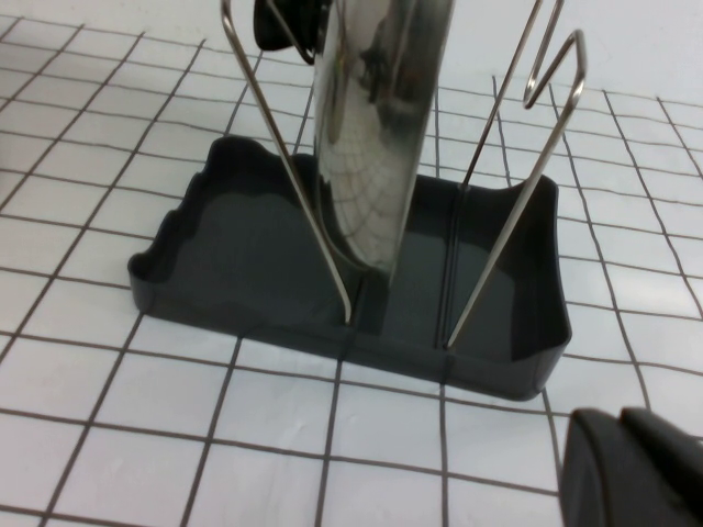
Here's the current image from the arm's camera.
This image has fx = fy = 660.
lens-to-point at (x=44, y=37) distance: 524 millimetres
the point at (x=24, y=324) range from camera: 312 millimetres
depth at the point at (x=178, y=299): 311 millimetres
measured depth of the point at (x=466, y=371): 308 millimetres
